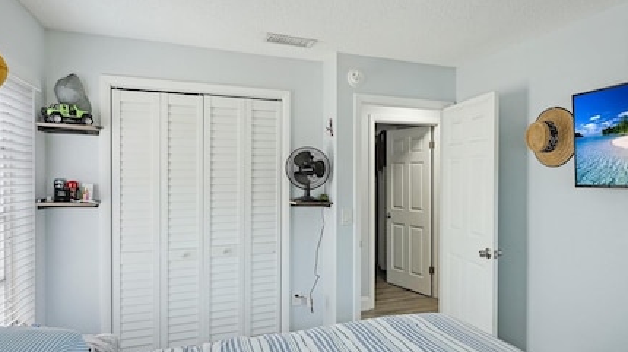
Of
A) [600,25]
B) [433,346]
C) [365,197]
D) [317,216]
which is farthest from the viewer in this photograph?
[365,197]

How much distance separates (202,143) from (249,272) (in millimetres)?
1027

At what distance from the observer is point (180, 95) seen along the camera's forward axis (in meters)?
3.20

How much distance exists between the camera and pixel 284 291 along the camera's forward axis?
11.1 feet

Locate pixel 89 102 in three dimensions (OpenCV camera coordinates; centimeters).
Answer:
(-146, -48, 304)

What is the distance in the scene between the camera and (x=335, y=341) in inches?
71.8

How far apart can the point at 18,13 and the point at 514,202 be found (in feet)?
10.7

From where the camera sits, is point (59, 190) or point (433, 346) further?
point (59, 190)

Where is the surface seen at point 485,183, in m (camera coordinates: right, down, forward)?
(1.20, 0.05, 2.82)

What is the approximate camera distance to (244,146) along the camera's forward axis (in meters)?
3.32

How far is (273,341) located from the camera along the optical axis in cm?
187

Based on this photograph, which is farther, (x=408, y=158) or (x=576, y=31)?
(x=408, y=158)

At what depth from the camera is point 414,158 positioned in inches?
191

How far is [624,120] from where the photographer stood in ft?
6.39

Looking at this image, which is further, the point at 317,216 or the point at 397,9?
the point at 317,216

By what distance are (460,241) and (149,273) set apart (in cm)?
227

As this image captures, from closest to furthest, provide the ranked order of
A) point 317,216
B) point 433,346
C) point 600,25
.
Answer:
1. point 433,346
2. point 600,25
3. point 317,216

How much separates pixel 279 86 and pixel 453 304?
2.20 meters

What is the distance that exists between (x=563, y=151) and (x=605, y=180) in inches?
17.6

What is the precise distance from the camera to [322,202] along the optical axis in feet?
10.7

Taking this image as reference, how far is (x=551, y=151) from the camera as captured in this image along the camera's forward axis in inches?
101

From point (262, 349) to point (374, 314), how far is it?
2700 millimetres

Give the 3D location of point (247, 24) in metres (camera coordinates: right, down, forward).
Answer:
(-0.40, -0.95, 2.73)
